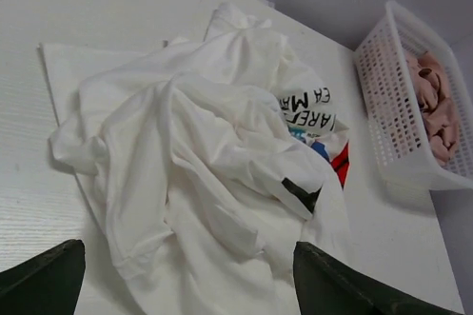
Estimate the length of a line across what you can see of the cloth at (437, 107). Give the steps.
Real size ≈ 22.4 cm
Opposite edges: (422, 56), (452, 156)
Size in pixels = √((452 - 422)² + (156 - 56)²) = 104 px
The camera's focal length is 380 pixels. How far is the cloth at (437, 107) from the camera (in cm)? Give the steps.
Depth = focal length × real size / size in pixels = 380 × 22.4 / 104 = 81.8 cm
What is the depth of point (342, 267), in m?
0.110
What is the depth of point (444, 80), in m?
0.777
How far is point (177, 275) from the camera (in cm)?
36.5
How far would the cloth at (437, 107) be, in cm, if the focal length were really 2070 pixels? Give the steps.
Depth = focal length × real size / size in pixels = 2070 × 22.4 / 104 = 445.8 cm
